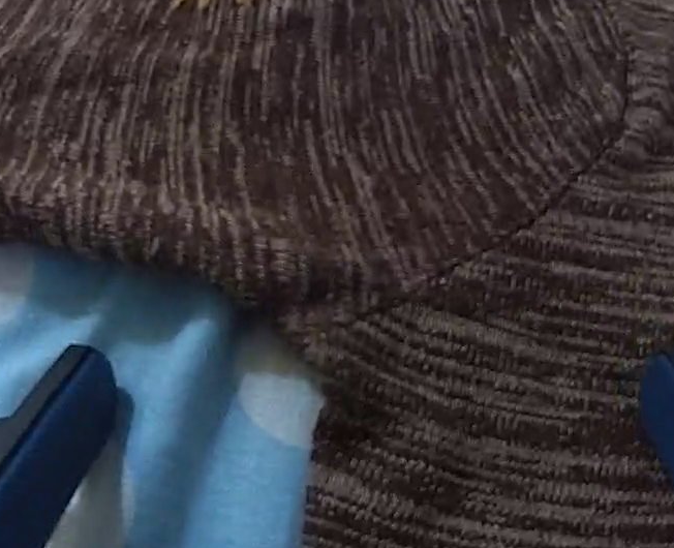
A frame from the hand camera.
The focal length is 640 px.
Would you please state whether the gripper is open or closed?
The gripper is open.
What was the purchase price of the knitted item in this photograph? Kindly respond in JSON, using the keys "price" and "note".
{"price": null, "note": "The price cannot be determined from the photograph."}
Give me the depth of the brown knit sweater at <599, 295>. Use metres. Digits only.
0.119
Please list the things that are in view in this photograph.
Brown knit garment, light blue patterned fabric, gripper jaws
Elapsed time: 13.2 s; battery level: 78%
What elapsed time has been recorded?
13.2 s
